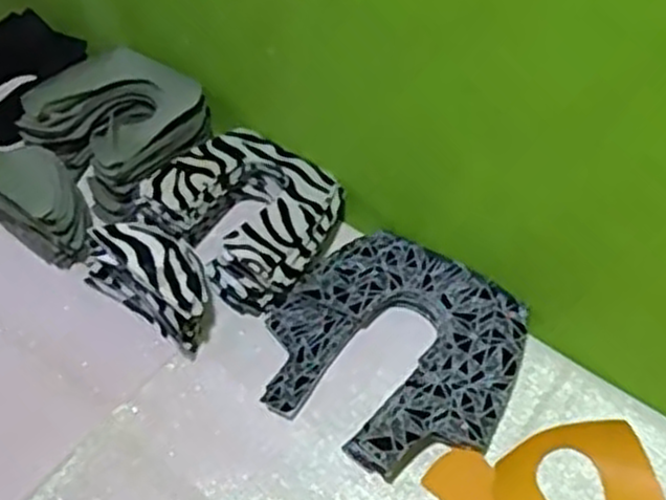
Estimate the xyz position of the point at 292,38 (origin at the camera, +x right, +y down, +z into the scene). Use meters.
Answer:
(-0.035, -0.182, 0.708)

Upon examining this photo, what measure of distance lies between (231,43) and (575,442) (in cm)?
45.5

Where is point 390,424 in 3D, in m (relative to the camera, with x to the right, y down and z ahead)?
(0.042, 0.128, 0.605)

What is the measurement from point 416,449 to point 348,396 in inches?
2.62

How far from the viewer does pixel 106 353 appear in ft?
2.247

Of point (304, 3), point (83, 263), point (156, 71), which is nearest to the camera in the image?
point (304, 3)

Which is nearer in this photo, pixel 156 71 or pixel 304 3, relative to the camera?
pixel 304 3

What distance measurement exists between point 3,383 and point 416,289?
0.348 m

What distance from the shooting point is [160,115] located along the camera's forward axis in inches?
30.65

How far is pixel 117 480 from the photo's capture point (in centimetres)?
61.8

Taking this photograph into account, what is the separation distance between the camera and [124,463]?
628 millimetres

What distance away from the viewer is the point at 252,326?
69.2cm

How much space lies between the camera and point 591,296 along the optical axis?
641mm

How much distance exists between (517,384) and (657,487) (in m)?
0.127

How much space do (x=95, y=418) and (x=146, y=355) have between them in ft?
0.214

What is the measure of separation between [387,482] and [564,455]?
134 millimetres

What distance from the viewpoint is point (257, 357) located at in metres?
0.673

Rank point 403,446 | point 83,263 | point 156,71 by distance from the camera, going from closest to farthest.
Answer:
point 403,446 < point 83,263 < point 156,71

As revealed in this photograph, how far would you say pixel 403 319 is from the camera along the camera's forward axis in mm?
686

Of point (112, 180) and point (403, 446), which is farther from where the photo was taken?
point (112, 180)

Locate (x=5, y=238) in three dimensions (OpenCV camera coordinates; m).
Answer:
(-0.301, -0.011, 0.749)

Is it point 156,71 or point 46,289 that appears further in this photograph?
point 156,71

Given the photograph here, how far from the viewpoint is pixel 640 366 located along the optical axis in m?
0.650
